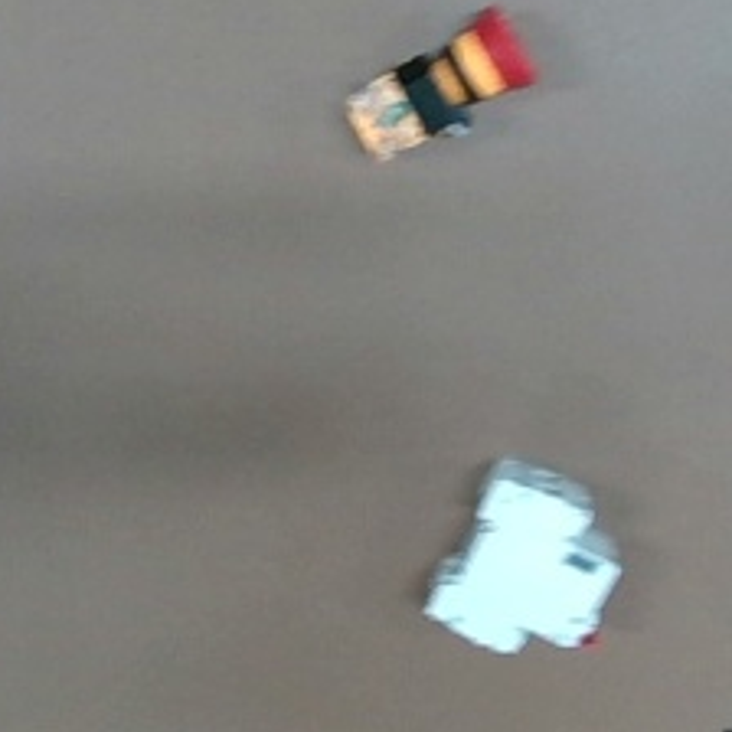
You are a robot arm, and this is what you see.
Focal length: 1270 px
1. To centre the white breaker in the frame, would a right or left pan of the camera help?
Right.
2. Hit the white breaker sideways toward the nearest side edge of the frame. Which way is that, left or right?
Right.
